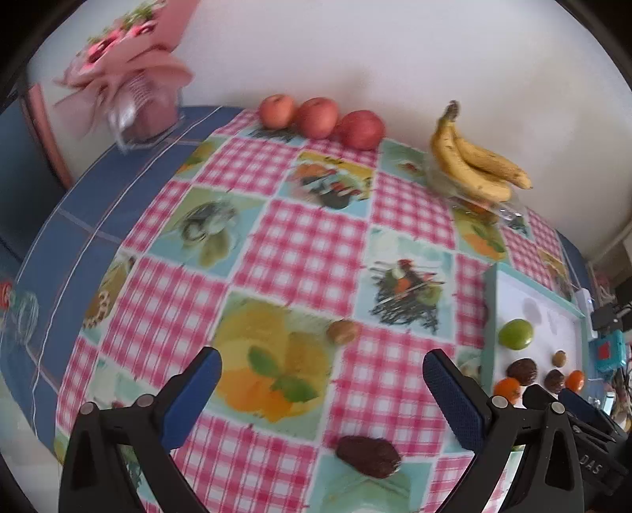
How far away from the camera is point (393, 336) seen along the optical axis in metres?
0.225

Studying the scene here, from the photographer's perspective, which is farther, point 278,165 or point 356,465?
point 278,165

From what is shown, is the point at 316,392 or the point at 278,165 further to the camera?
the point at 278,165

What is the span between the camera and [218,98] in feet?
1.292

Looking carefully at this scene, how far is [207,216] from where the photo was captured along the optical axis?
0.262m

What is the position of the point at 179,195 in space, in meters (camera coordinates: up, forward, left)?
(0.110, 0.273, 0.188)

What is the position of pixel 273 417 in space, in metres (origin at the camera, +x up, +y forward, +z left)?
(-0.118, 0.177, 0.039)

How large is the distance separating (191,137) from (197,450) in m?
0.465

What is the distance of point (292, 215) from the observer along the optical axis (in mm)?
276

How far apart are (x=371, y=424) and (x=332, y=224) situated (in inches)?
8.49

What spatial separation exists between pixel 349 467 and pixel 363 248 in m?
0.224

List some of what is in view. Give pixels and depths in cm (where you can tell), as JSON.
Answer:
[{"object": "dark brown fruit", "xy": [367, 450], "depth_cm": 15.3}, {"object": "small brown fruit", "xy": [343, 332], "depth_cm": 20.2}, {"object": "pink bouquet", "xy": [130, 75]}]

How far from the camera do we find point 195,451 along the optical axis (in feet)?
0.487

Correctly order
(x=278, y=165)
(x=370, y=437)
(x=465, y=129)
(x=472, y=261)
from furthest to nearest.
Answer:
1. (x=465, y=129)
2. (x=278, y=165)
3. (x=472, y=261)
4. (x=370, y=437)

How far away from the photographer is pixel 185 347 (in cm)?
19.2

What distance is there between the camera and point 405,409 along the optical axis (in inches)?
7.56

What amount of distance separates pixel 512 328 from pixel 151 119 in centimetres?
63.0

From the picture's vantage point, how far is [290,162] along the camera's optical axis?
31.7 centimetres
